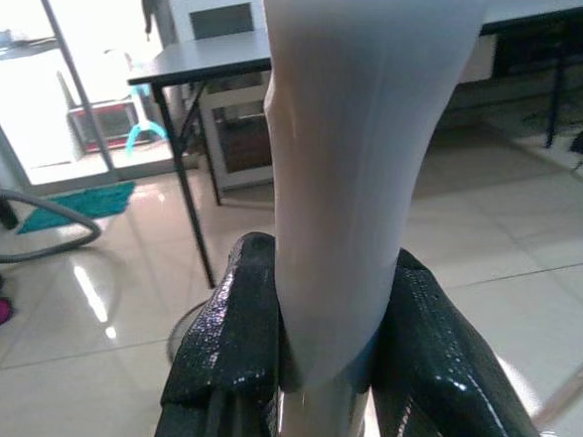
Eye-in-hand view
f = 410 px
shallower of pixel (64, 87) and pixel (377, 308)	pixel (377, 308)
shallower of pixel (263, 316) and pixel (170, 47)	pixel (263, 316)
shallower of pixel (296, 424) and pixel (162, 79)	pixel (296, 424)
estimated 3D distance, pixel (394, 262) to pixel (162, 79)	948 millimeters
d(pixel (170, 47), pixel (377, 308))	1350 millimeters
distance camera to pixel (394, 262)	62 millimeters
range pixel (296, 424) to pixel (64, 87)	1989 millimeters
